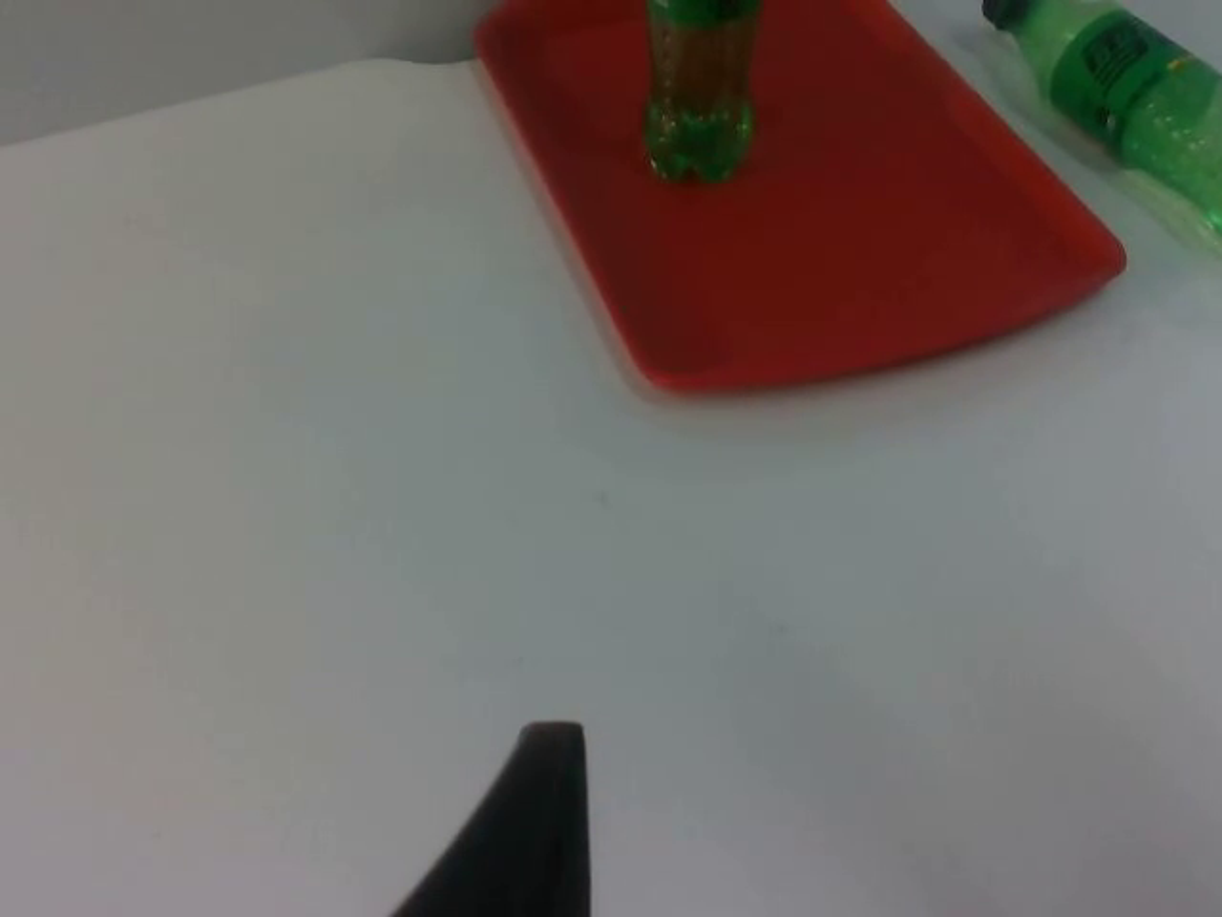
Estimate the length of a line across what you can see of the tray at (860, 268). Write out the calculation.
Actual span: about 27.4 cm
Opposite edges: (550, 196), (1075, 196)
Span in pixels = 1075 - 550 = 525 px
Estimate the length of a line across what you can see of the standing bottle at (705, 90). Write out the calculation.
Actual span: about 5.2 cm
Opposite edges: (649, 89), (748, 92)
Span in pixels = sqrt((748 - 649)^2 + (92 - 89)^2) = 99 px
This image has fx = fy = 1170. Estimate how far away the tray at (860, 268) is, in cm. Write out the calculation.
Depth = focal length * actual span / span in pixels = 1170 * 27.4 / 525 = 61.1 cm
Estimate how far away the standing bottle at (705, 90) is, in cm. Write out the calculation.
Depth = focal length * actual span / span in pixels = 1170 * 5.2 / 99 = 61.5 cm
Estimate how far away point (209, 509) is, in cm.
50.1
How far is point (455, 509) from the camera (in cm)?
50.1
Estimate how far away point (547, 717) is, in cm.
43.7
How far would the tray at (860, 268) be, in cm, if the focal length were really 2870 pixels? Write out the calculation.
Depth = focal length * actual span / span in pixels = 2870 * 27.4 / 525 = 149.8 cm
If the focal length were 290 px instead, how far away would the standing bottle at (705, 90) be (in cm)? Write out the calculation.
Depth = focal length * actual span / span in pixels = 290 * 5.2 / 99 = 15.2 cm
